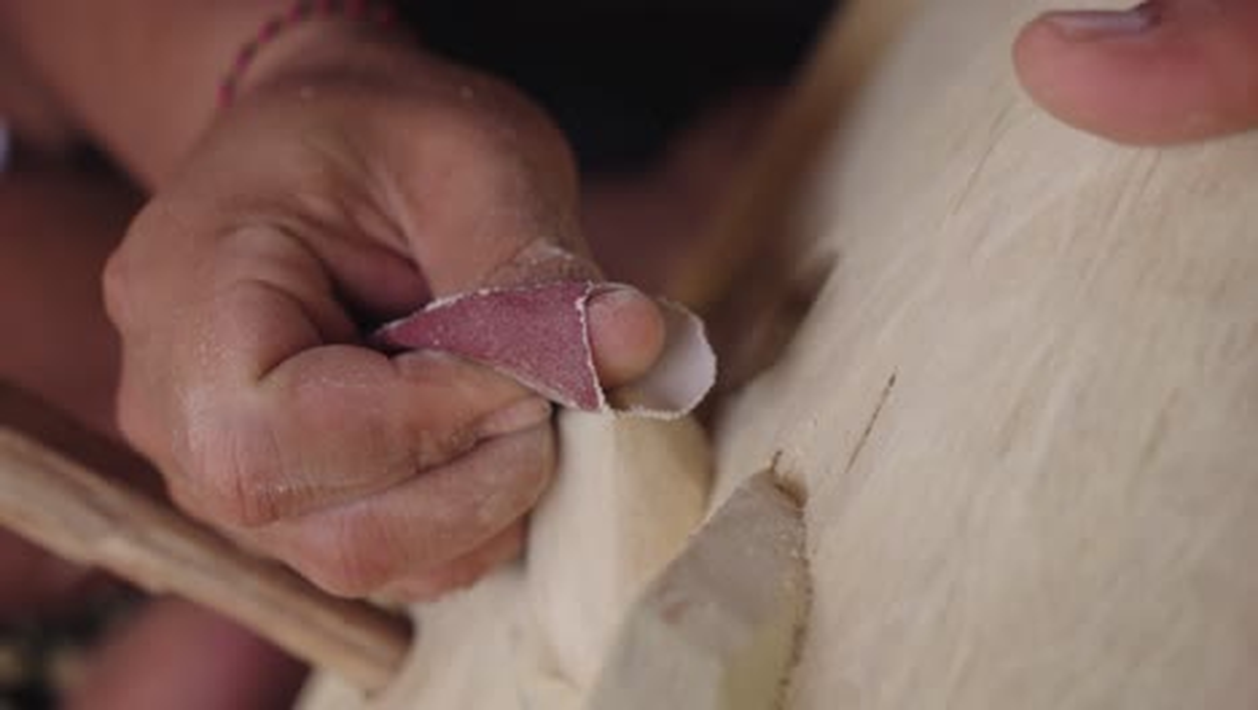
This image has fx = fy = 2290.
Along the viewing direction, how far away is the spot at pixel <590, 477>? about 0.486 m
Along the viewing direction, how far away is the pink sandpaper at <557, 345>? about 0.464 m
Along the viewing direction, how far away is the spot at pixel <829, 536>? about 0.436 m
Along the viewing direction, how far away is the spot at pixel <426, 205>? about 0.547 m
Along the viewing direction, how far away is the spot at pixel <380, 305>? about 0.550 m
